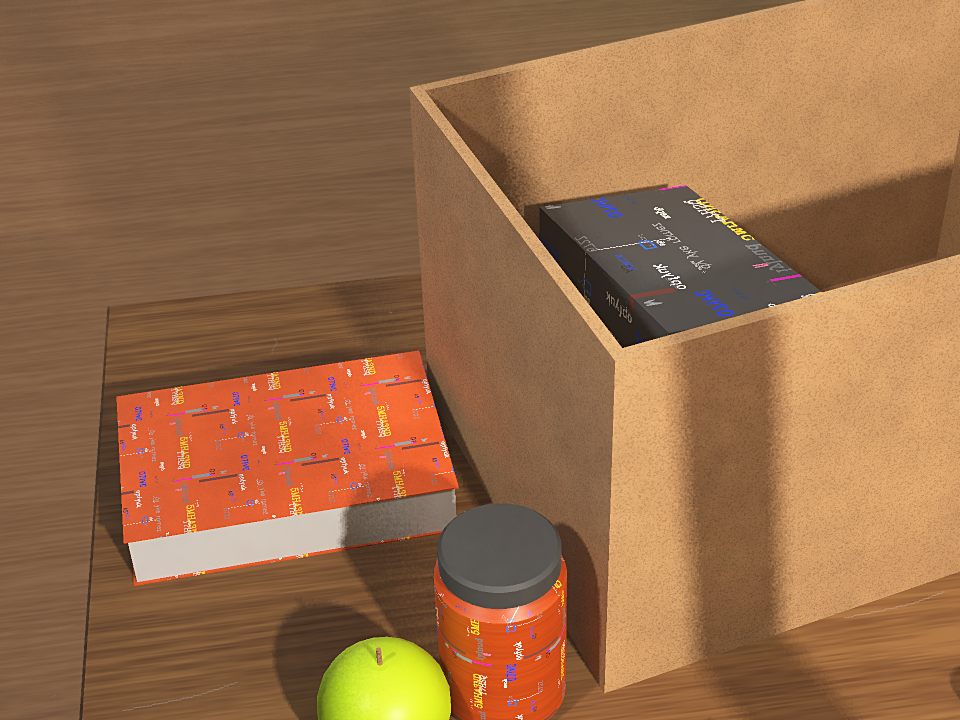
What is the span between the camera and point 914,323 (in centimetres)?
74.2

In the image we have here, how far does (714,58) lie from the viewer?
931 millimetres

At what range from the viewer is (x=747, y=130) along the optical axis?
3.190ft

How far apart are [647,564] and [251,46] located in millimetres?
2071

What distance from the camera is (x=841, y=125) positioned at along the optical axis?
999mm

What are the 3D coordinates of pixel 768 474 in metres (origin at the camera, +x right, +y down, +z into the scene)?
(0.139, 0.055, 0.766)

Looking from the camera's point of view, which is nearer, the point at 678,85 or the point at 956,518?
the point at 956,518

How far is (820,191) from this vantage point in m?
1.026

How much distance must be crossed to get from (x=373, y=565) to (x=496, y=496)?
0.269ft

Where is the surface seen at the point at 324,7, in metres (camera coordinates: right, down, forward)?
(-0.273, -0.618, 2.794)

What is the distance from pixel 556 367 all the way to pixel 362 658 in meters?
0.168

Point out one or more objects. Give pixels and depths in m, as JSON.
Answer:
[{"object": "jar", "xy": [502, 613], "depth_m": 0.743}]

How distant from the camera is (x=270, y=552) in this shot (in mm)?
896

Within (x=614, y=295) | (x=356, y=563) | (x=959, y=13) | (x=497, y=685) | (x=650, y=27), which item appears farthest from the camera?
(x=650, y=27)

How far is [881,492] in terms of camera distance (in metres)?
0.809

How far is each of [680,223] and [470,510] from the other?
0.228 metres

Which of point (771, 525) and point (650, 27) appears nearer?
point (771, 525)

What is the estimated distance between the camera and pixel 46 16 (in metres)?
2.798
